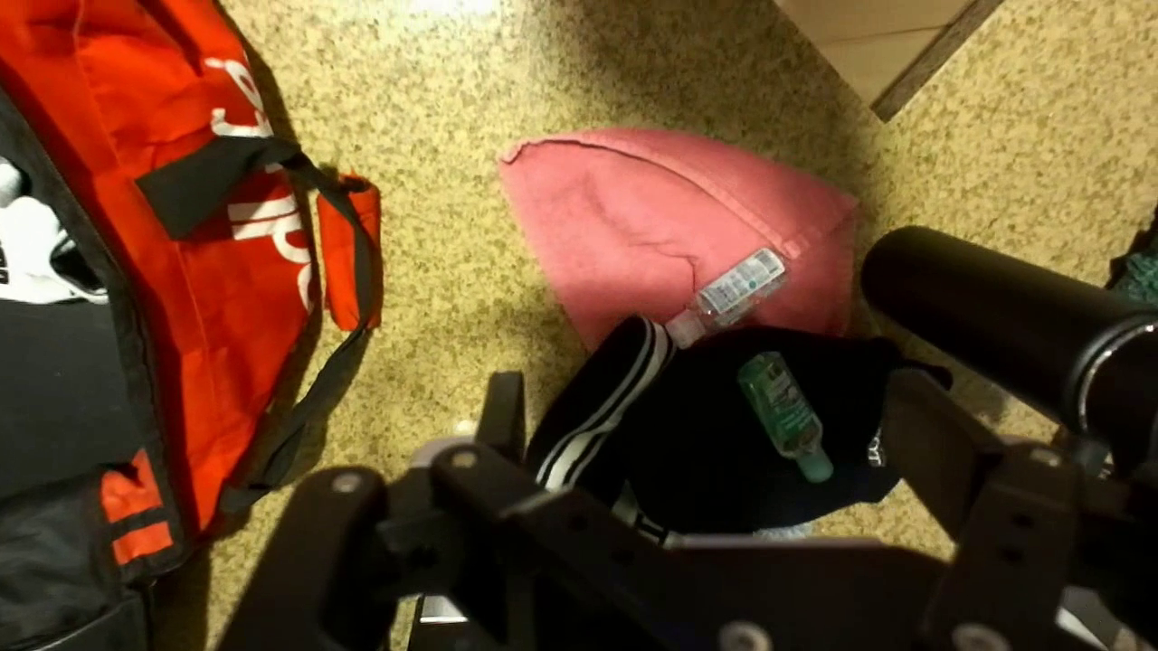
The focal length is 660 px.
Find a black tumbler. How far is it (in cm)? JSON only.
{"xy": [1004, 320], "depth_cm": 37.6}
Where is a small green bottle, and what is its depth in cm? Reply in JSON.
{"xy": [780, 408], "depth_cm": 49.7}
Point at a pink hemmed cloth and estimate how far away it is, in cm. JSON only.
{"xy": [625, 218], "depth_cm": 48.6}
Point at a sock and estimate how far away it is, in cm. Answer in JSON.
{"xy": [33, 246], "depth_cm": 41.9}
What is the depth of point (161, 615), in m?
0.575
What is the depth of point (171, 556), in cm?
44.7
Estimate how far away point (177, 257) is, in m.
0.360
